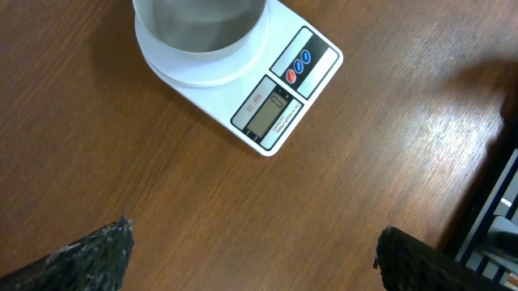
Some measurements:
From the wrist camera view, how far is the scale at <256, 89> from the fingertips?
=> 8.6 in
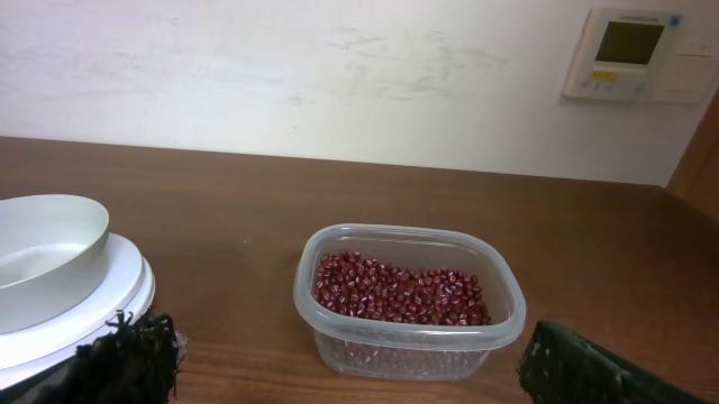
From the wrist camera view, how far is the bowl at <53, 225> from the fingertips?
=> 12.9 in
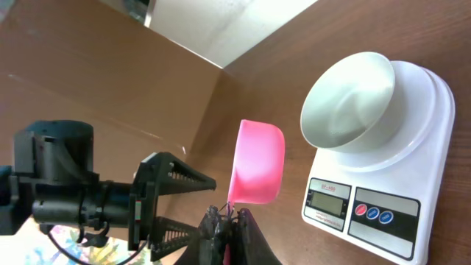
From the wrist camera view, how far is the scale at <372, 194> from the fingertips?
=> 8.9 in
